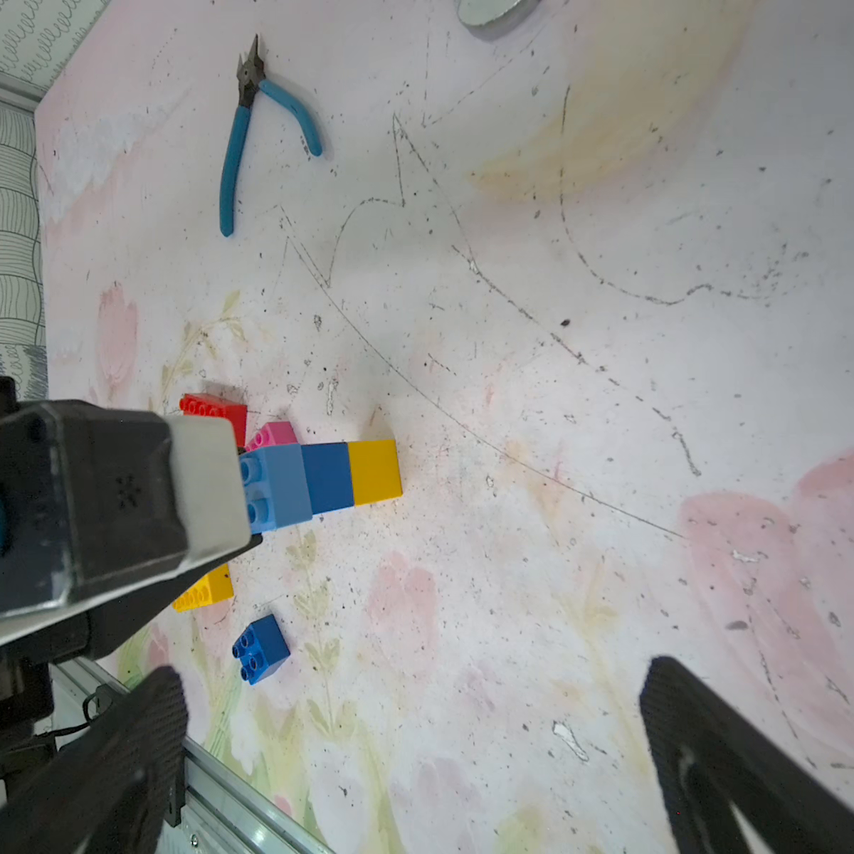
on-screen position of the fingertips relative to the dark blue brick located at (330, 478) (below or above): below
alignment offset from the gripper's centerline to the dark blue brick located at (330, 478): 3.9 centimeters to the left, 4.0 centimeters down
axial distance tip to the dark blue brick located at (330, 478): 13.1 centimeters
